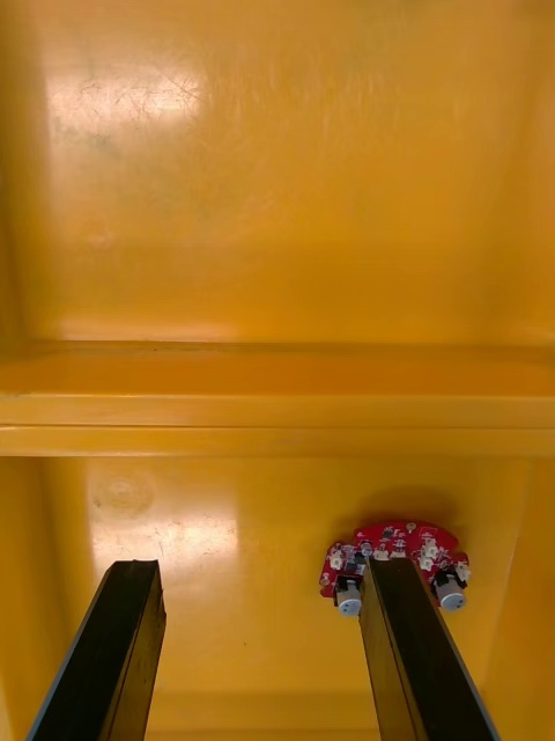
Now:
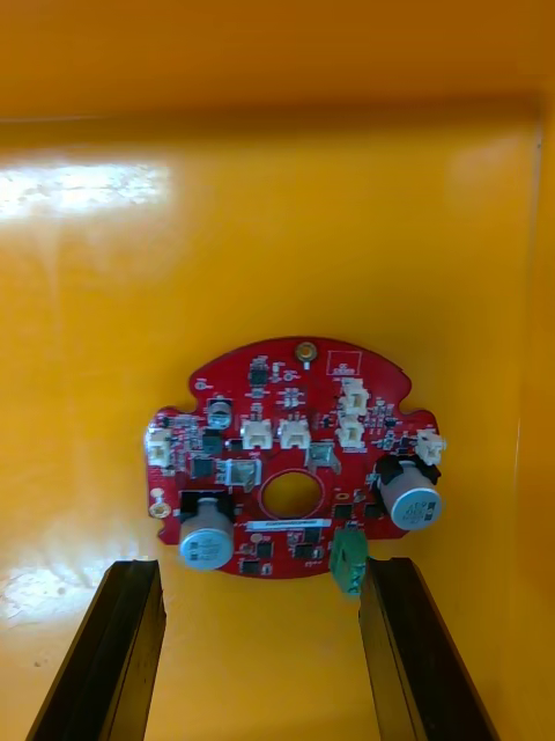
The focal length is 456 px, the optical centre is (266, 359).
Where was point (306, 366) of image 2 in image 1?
[410, 532]
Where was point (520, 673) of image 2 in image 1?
[496, 683]
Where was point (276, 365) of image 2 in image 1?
[396, 530]
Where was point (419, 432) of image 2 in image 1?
[458, 562]
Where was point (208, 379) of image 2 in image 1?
[363, 532]
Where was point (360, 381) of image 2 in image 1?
[434, 540]
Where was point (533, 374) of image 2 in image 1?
[522, 537]
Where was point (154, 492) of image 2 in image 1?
[324, 574]
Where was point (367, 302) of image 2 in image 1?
[441, 497]
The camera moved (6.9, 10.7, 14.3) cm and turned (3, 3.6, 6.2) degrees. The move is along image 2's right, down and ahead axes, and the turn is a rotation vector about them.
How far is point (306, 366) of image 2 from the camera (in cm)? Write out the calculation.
Same point in image 1: (410, 532)
Lens distortion: small
Without the rotation = (410, 532) rotated by (-3, -3.6, -6.2) degrees = (401, 541)
Shift in y = 541 - 366 = 175 px
Pixels from centre = 541 - 359 = 182 px
Depth = (focal length × move down - pixels from centre × move ahead) / shift = (456 × 10.7 - 182 × 14.3) / 175 = (4879.2 - 2602.6) / 175 = 2276.6 / 175 = 13.0 cm
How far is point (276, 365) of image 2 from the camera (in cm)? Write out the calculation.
Same point in image 1: (396, 530)
Lens distortion: small
Without the rotation = (396, 530) rotated by (-3, -3.6, -6.2) degrees = (387, 541)
Shift in y = 541 - 365 = 176 px
Pixels from centre = 541 - 359 = 182 px
Depth = (focal length × move down - pixels from centre × move ahead) / shift = (456 × 10.7 - 182 × 14.3) / 176 = (4879.2 - 2602.6) / 176 = 2276.6 / 176 = 12.9 cm
